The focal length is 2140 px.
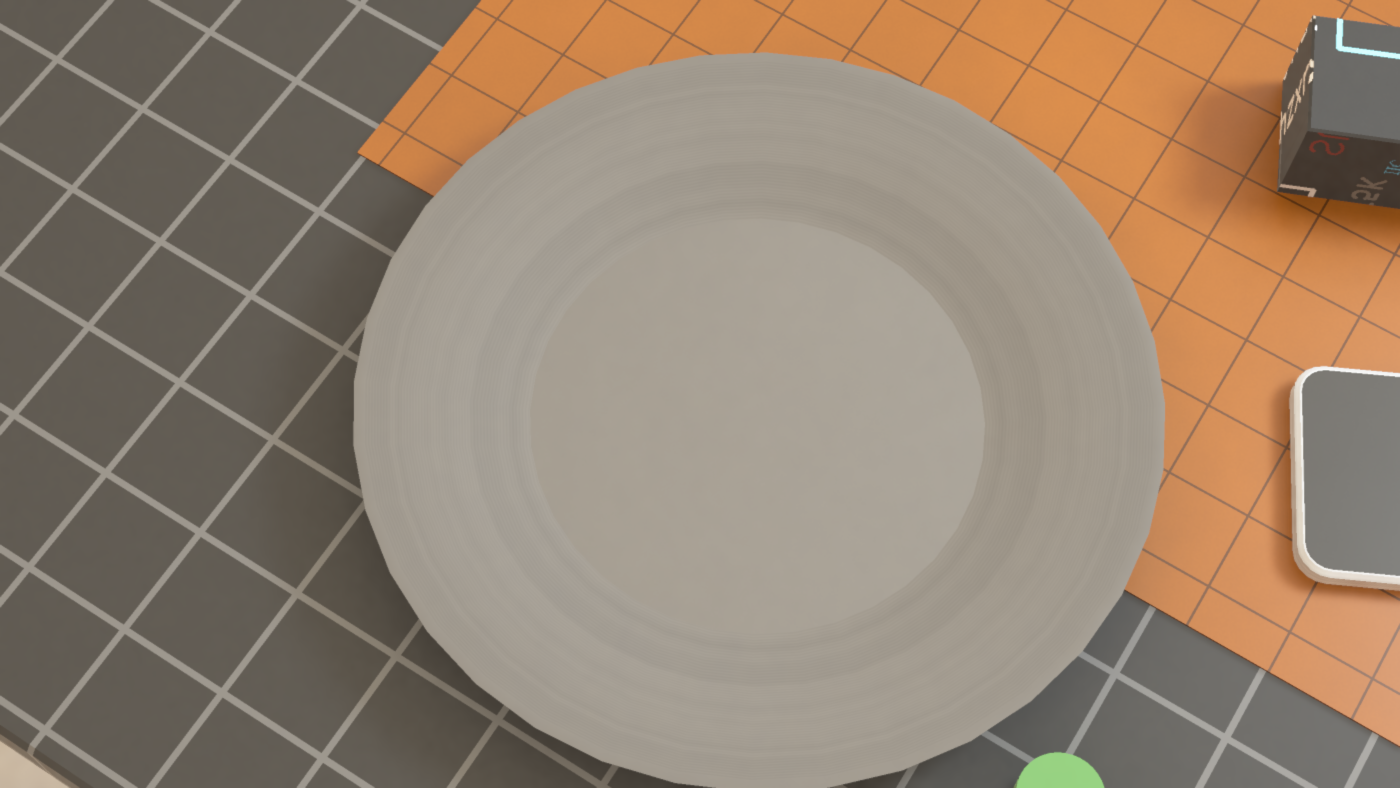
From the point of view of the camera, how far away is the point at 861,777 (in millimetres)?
583

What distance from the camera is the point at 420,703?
0.614 m

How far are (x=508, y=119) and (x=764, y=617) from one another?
0.625 feet

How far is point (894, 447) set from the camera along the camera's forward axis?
0.644 meters

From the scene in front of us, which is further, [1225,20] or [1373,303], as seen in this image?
[1225,20]

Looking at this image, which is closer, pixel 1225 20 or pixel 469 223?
pixel 469 223

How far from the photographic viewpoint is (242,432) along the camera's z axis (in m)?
0.650

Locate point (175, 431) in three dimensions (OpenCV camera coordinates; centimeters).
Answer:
(-16.0, 1.1, 65.0)

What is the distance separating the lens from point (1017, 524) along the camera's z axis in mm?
628

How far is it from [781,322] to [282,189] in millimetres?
167

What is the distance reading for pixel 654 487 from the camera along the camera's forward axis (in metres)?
0.638

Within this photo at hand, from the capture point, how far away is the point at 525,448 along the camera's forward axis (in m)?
0.642

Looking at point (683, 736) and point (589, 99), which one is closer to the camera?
point (683, 736)

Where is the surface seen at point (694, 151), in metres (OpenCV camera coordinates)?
(-0.002, -0.077, 0.679)

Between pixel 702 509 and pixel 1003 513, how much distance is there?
8.9 centimetres

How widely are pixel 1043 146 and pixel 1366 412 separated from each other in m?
0.134

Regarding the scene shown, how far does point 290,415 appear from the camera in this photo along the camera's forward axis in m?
0.653

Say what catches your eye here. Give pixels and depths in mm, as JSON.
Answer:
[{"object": "plate", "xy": [759, 421], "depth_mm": 648}]
